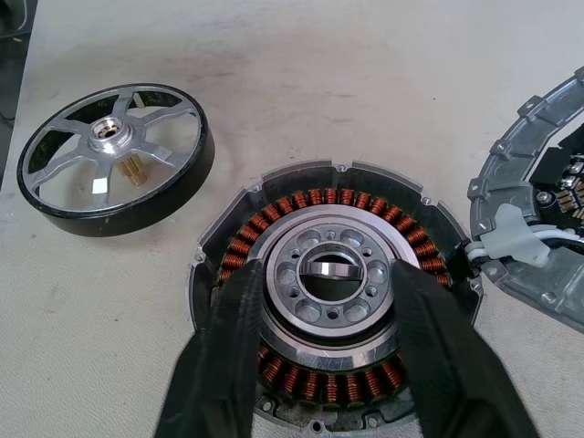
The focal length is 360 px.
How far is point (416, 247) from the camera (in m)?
0.118
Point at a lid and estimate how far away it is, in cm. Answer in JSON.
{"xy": [114, 163], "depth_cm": 16.0}
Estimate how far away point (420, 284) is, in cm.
8.0
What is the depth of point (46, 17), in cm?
30.1
